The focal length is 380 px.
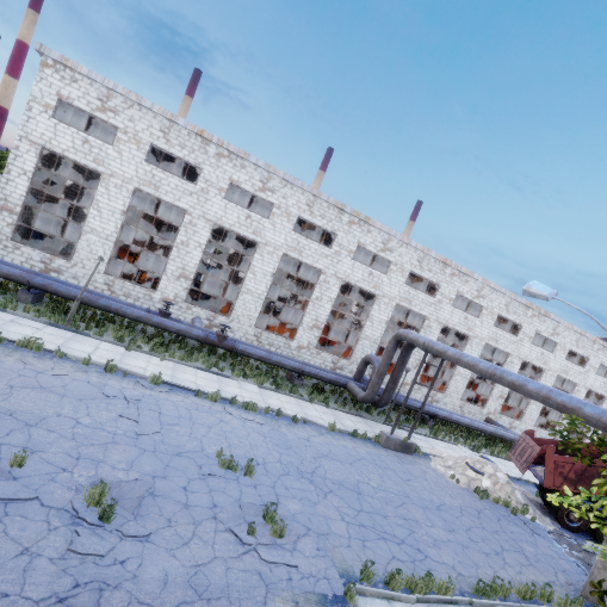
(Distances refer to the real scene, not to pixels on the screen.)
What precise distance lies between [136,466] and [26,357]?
613cm

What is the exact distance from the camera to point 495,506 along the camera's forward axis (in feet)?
48.8

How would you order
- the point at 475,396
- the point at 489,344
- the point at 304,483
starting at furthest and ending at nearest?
the point at 475,396, the point at 489,344, the point at 304,483

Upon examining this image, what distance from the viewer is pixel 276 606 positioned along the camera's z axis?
249 inches

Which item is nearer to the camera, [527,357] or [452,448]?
[452,448]

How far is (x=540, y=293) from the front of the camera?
10.4 metres

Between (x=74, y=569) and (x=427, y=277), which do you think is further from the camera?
(x=427, y=277)

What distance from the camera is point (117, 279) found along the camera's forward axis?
73.8 ft

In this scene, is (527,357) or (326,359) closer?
(326,359)

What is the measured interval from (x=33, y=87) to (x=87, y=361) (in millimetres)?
15558

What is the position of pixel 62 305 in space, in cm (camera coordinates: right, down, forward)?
(-1105, 17, 1831)

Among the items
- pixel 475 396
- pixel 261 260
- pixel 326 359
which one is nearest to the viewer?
pixel 261 260

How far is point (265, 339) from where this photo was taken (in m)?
25.2

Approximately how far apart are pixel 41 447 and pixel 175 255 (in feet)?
52.6

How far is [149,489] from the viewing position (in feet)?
26.9

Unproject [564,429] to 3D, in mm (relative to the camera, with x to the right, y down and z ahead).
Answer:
(3535, 1709, 4855)

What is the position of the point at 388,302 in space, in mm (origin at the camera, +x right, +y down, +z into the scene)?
(6150, -32, 27166)

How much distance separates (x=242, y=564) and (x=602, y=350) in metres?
39.3

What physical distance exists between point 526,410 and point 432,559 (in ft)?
92.8

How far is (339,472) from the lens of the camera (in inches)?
492

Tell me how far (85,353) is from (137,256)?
23070 mm

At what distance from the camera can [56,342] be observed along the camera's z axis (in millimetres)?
14488

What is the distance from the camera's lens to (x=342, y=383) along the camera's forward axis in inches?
873
